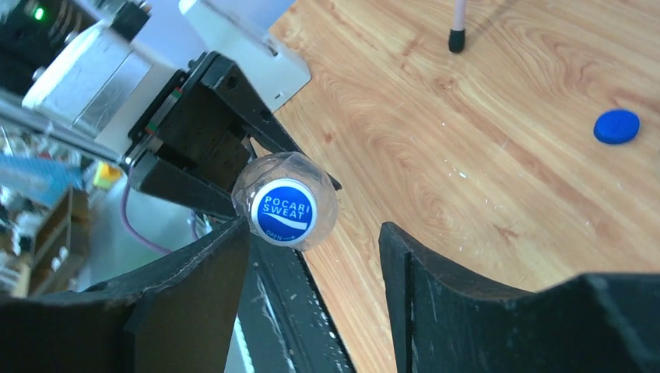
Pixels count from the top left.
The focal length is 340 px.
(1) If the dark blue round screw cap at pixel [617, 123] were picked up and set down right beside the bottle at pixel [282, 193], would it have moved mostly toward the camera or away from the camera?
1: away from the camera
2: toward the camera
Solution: 2
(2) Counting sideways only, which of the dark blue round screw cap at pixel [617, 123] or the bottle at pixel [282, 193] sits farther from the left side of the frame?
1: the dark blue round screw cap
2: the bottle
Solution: 1
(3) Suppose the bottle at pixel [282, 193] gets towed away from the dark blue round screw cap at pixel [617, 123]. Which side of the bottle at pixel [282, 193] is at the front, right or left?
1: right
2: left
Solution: 2
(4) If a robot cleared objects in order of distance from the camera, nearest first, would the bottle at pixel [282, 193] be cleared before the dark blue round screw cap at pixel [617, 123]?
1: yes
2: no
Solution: 1
